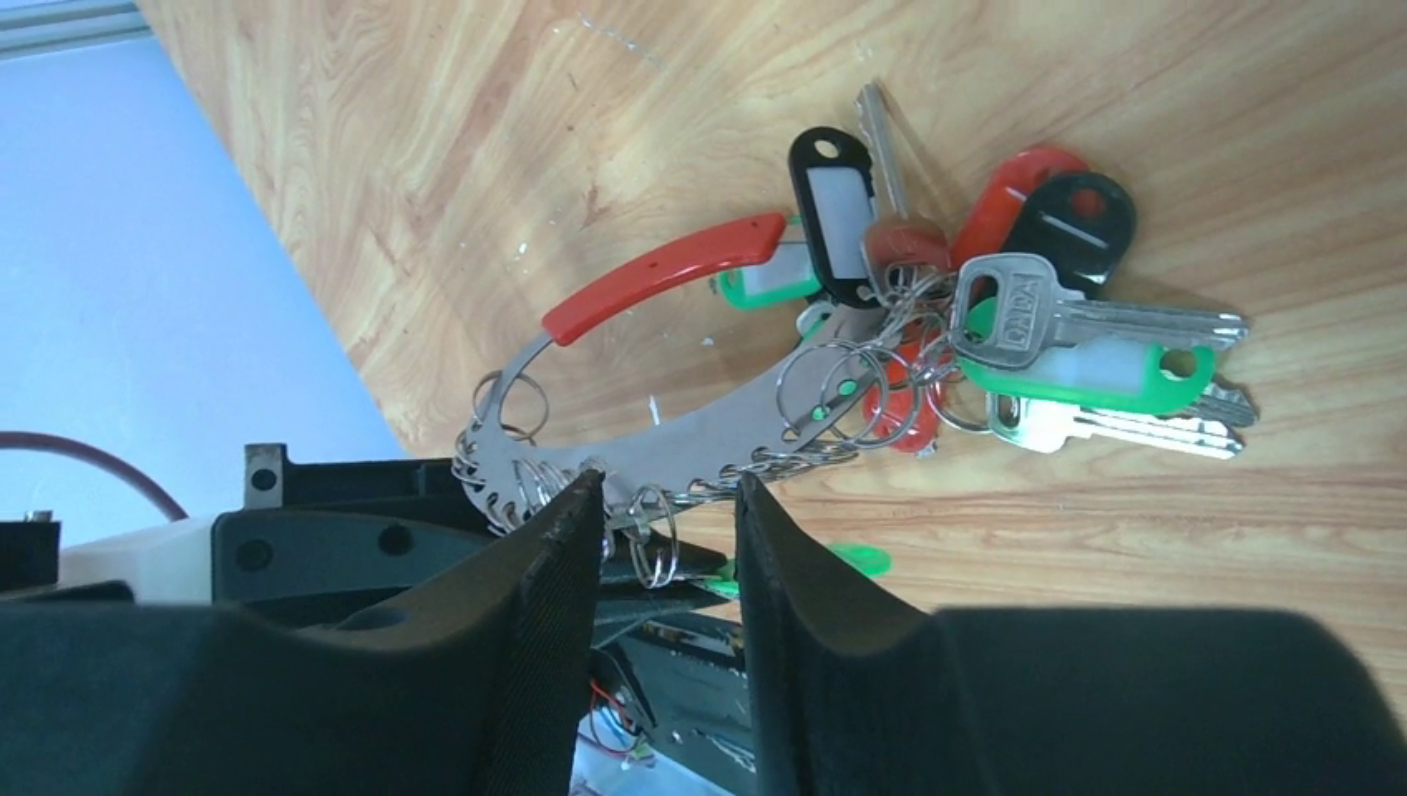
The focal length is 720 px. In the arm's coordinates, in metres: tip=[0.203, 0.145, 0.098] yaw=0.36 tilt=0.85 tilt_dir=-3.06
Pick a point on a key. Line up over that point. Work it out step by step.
Key: pixel (1047, 315)
Spot straight below the gripper: (743, 440)
Offset right in the picture: about 0.038 m
Offset up in the picture: about 0.031 m
Picture right, in the arm's axes = (cos(yaw), sin(yaw)) = (cos(0.36), sin(0.36)) = (0.936, 0.352)
Picture up, in the arm's axes = (-sin(yaw), cos(yaw)) = (-0.352, 0.936)
Move = offset right * picture right + offset up * picture up = 0.038 * (0.936, 0.352) + 0.031 * (-0.352, 0.936) = (0.025, 0.042) m
New position = tip + move = (0.203, 0.145) + (0.025, 0.042) = (0.228, 0.187) m
Distance to move = sqrt(0.025^2 + 0.042^2) = 0.049 m
Lined up before the move (within 0.02 m)? 0.049 >= 0.02, so no
